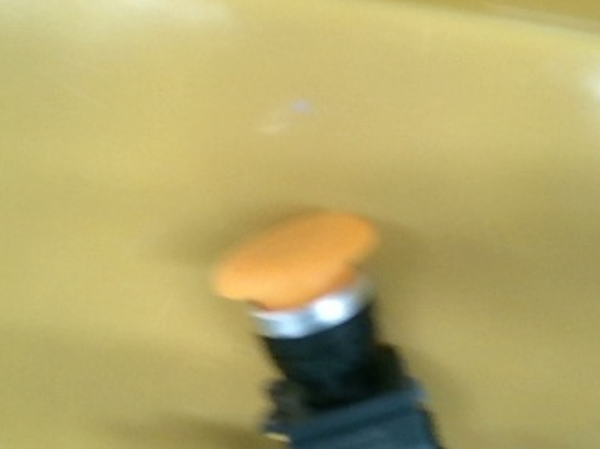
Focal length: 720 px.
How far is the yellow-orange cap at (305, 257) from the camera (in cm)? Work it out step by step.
Real size ≈ 3.8 cm
Edges: (222, 296), (373, 227)
Size in pixels = √((373 − 222)² + (296 − 227)²) = 166 px
Depth = focal length × real size ÷ size in pixels = 720 × 3.8 ÷ 166 = 16.5 cm
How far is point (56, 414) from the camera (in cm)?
20.0
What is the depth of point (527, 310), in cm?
19.1
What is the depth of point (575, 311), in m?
0.19
